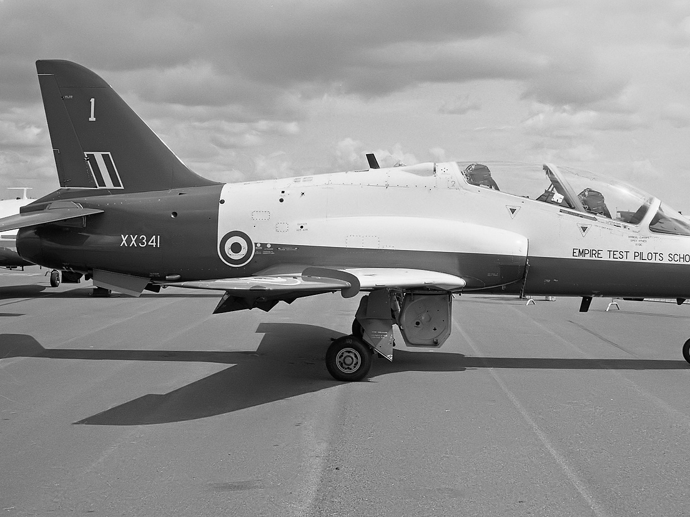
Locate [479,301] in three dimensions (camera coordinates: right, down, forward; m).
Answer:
(3.75, 1.20, 18.04)

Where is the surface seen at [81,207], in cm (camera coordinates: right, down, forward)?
(-355, -70, 919)

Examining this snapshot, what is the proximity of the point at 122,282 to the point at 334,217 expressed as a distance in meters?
3.00

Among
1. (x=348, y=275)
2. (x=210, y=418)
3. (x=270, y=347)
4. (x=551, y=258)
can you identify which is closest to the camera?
(x=210, y=418)

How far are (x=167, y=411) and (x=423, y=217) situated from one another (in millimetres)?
4028

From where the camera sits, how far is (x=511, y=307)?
16497mm

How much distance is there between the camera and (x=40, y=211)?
930 centimetres

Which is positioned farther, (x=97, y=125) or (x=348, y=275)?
(x=97, y=125)

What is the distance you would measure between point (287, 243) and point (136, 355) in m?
2.69

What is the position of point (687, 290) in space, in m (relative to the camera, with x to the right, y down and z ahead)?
(4.52, 0.42, 8.36)

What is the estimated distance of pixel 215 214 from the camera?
29.2ft

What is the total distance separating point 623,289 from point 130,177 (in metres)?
6.99

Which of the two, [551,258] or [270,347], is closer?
[551,258]

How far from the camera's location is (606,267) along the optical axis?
8.40 m

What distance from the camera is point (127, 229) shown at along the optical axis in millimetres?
9009

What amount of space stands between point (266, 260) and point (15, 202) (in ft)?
51.2

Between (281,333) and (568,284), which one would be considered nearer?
(568,284)

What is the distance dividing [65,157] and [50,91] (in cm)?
97

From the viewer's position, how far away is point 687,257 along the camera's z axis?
27.3 feet

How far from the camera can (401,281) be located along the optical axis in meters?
7.56

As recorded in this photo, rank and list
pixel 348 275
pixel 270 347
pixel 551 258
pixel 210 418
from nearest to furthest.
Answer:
1. pixel 210 418
2. pixel 348 275
3. pixel 551 258
4. pixel 270 347

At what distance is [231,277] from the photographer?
8848 millimetres

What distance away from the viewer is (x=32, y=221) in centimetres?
873
